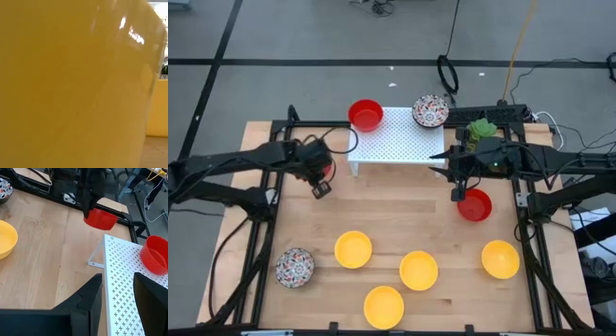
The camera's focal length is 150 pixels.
Compute the distance along the gripper's forward axis from the finger tips to the rack near (x=127, y=268). Use a full sentence.
Projected onto the approach axis, the distance from the fingertips to the rack near (x=127, y=268) comes to 246 millimetres.
From the wrist camera, does the rack near (x=127, y=268) show up left or right of the gripper? Use a full sentence.
Compared with the jaws, the rack near (x=127, y=268) is off to the right.
